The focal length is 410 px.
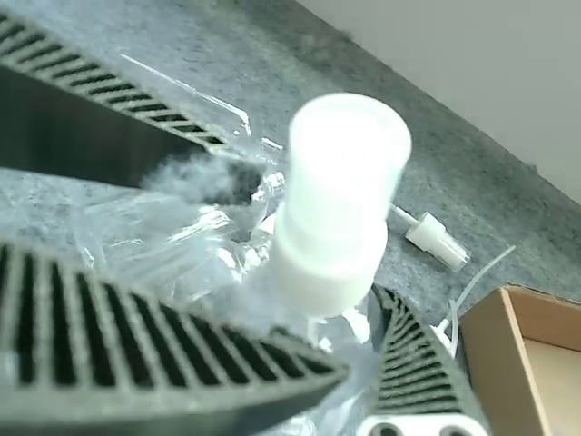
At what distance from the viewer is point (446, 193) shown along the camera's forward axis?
1.133 feet

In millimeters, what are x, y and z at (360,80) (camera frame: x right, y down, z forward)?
(61, -142, 422)

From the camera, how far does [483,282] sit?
0.29 m

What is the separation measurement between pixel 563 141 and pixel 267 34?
0.31 metres

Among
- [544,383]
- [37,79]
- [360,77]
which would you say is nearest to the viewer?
[37,79]

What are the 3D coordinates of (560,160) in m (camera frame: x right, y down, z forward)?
(0.255, -0.057, 0.404)

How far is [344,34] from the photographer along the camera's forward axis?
476 mm

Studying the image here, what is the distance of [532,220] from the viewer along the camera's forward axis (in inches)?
14.29

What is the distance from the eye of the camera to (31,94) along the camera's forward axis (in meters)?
0.07

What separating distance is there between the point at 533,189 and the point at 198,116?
0.32 metres

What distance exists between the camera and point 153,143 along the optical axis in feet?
0.28

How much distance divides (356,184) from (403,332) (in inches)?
2.06

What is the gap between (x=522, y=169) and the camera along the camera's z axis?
414mm

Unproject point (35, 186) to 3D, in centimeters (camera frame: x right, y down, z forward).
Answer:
(-14.1, -1.7, 21.8)

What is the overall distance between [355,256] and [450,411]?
35mm

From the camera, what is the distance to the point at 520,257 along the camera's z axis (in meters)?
0.32

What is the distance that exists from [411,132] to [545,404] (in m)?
0.25

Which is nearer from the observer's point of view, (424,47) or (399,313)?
(399,313)

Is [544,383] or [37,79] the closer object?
[37,79]

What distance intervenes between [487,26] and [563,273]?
0.24m

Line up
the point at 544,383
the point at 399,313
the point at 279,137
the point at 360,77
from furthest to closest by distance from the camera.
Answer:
1. the point at 360,77
2. the point at 279,137
3. the point at 544,383
4. the point at 399,313

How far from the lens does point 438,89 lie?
0.44m

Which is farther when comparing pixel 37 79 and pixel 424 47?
pixel 424 47
